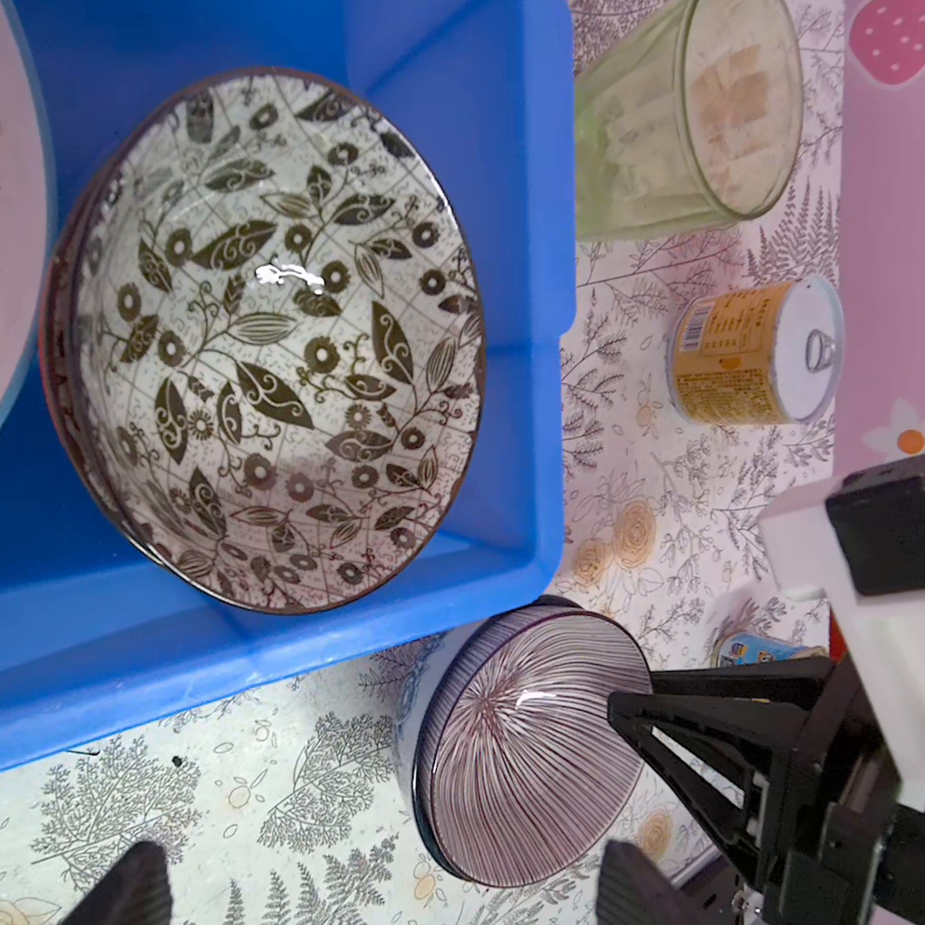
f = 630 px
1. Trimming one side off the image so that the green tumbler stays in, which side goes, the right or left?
left
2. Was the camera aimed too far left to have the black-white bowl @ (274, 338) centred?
no
